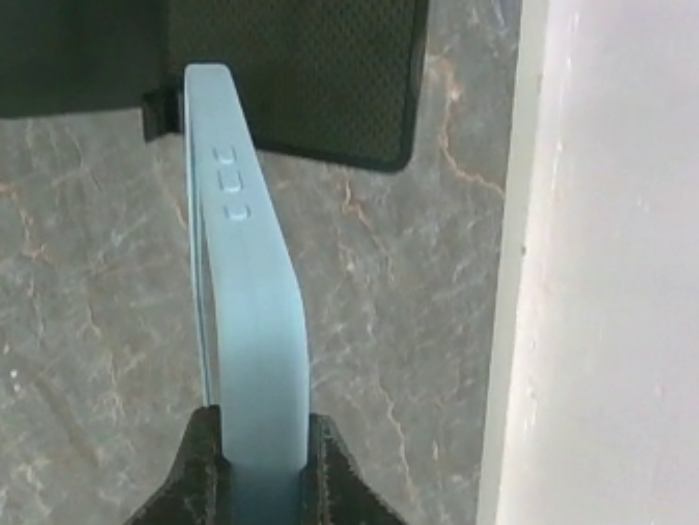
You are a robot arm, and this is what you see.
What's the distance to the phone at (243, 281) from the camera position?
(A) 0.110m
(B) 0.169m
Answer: A
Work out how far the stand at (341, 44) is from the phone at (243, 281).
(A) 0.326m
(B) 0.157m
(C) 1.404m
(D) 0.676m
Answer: B
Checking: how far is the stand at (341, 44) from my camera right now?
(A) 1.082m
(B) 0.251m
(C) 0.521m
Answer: B
